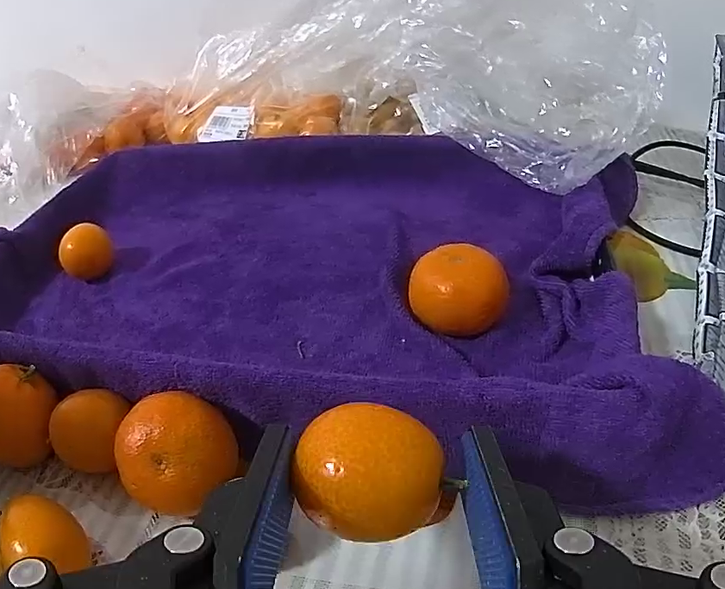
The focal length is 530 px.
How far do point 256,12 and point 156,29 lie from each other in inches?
5.20

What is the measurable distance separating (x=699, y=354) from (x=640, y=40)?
181mm

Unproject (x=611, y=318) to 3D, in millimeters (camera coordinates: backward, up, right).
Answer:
(-172, -8, 87)

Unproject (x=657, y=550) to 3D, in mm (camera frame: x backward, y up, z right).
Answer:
(-132, -79, 91)

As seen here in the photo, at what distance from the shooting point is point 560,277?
0.224 meters

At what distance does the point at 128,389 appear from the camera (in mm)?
176

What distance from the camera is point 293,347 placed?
22.1 centimetres

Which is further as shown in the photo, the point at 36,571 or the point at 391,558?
the point at 391,558

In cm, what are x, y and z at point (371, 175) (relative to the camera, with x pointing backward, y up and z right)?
(-32.7, 7.5, 0.6)

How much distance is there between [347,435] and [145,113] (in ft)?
1.540

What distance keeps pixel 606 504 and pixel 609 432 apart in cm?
2.7

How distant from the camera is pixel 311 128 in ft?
1.305

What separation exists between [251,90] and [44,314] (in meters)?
0.263

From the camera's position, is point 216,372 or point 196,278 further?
point 196,278

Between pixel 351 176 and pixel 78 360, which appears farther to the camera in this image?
pixel 351 176

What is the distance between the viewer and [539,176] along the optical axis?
26.6cm

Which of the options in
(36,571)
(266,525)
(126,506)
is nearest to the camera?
(36,571)

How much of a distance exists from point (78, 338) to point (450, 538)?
0.200m

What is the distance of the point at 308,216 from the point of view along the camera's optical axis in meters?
0.314

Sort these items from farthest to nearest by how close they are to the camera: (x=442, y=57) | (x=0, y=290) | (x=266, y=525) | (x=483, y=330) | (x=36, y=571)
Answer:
(x=442, y=57), (x=0, y=290), (x=483, y=330), (x=266, y=525), (x=36, y=571)

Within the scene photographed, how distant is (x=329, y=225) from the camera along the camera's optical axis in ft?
0.991

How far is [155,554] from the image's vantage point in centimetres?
7.1

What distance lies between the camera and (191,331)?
23.6cm
